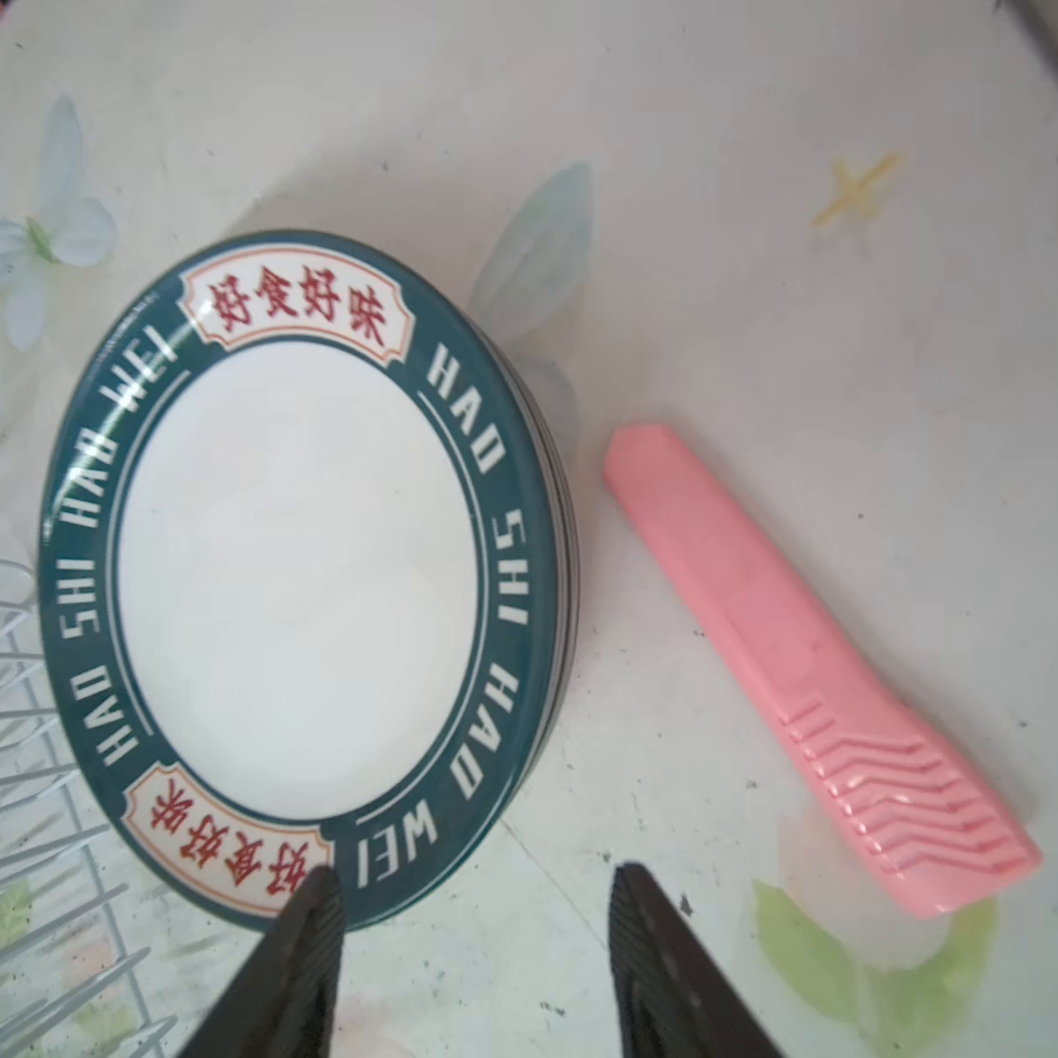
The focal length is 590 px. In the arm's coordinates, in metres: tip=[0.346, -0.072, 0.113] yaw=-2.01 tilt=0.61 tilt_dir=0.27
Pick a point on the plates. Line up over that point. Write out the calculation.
Plates: at (301, 587)
Where the gripper would land: (604, 721)
Error right in the picture ≈ -0.102 m
Error up in the picture ≈ 0.039 m
Picture right, in the arm's axes = (cos(yaw), sin(yaw)) = (cos(-2.01), sin(-2.01)) = (-0.425, -0.905)
Picture up, in the arm's axes = (-sin(yaw), cos(yaw)) = (0.905, -0.425)
Move = error right * picture right + error up * picture up = -0.102 * (-0.425, -0.905) + 0.039 * (0.905, -0.425) = (0.079, 0.076) m
New position = tip + move = (0.346, -0.072) + (0.079, 0.076) = (0.425, 0.004) m
Distance to move = sqrt(0.079^2 + 0.076^2) = 0.110 m
Lined up already (within 0.02 m)? 0.110 >= 0.02, so no
